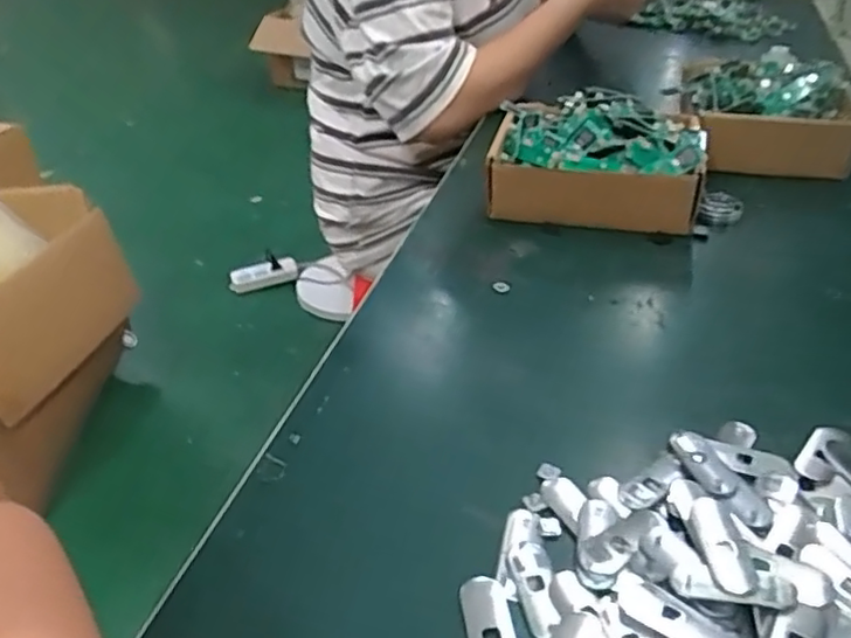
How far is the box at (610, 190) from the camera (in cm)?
63.9
